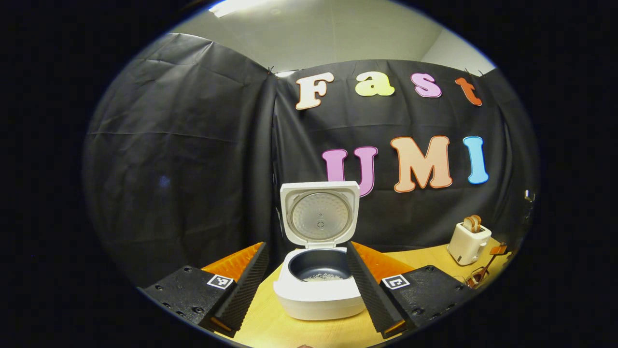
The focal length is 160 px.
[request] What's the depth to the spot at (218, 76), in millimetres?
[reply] 484 mm
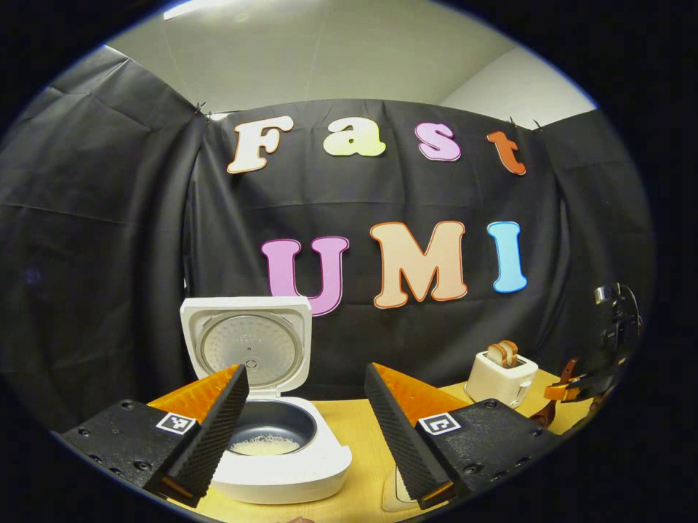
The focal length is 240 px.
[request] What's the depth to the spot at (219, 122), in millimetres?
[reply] 811 mm
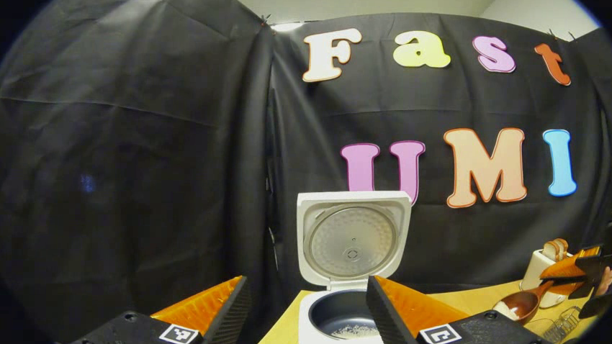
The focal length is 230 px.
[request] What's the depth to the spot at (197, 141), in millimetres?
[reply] 559 mm
